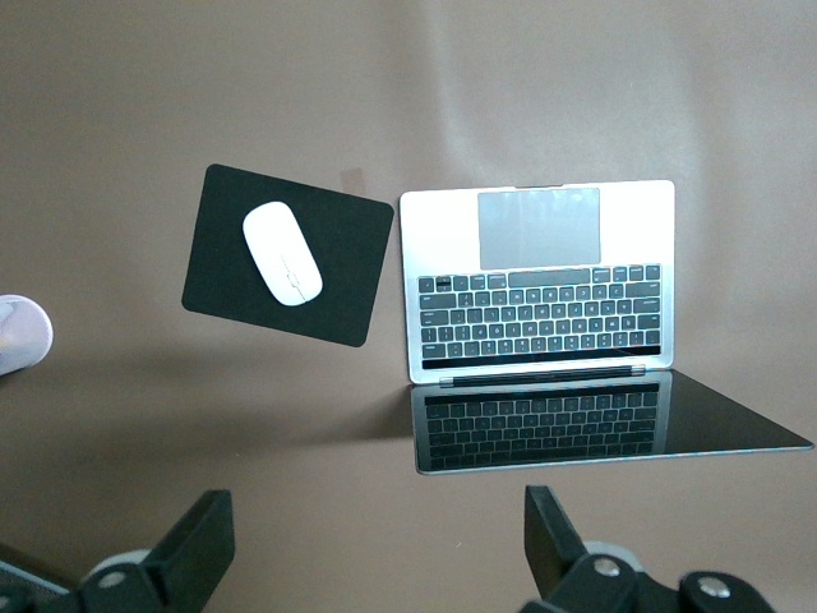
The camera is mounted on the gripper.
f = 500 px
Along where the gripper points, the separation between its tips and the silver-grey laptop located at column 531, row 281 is 389 millimetres.
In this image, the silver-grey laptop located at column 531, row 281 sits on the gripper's right.
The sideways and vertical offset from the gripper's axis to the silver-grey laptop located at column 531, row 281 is 141 millimetres right and 62 millimetres up.
